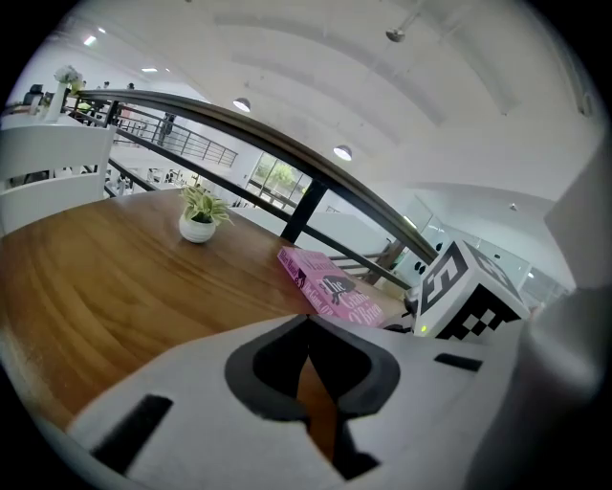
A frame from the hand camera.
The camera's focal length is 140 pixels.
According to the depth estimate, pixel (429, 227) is 309 cm from the camera.
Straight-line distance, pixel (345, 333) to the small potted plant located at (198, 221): 24 cm.
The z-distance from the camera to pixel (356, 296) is 30 cm.
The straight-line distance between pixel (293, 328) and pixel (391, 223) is 55 cm.
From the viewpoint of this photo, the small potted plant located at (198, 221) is 19 cm away.
